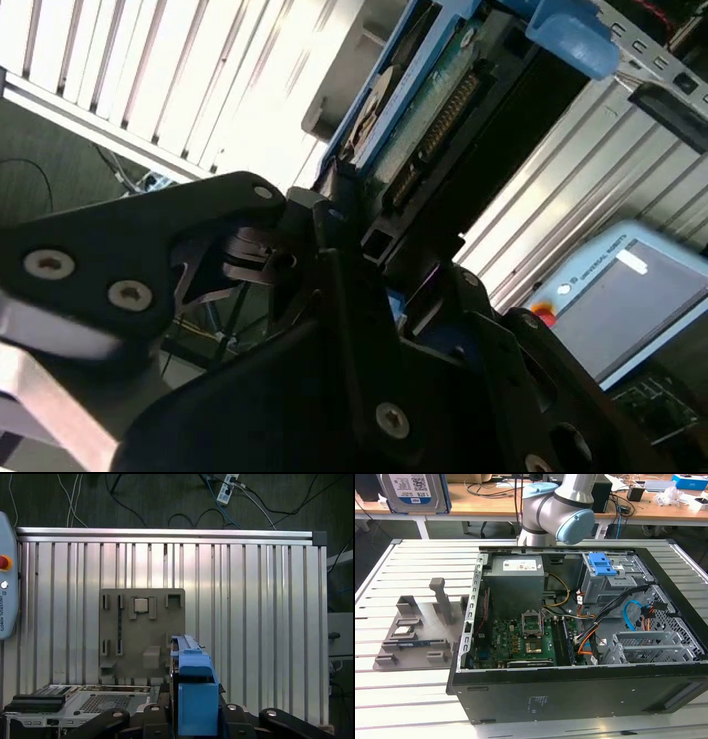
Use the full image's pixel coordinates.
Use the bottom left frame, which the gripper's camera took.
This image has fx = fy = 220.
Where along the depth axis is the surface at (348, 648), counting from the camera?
about 101.7 cm
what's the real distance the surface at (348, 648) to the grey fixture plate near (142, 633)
about 102.5 cm
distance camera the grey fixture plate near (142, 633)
about 53.5 cm
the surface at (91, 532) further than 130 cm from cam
nope
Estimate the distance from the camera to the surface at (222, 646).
about 55.0 cm
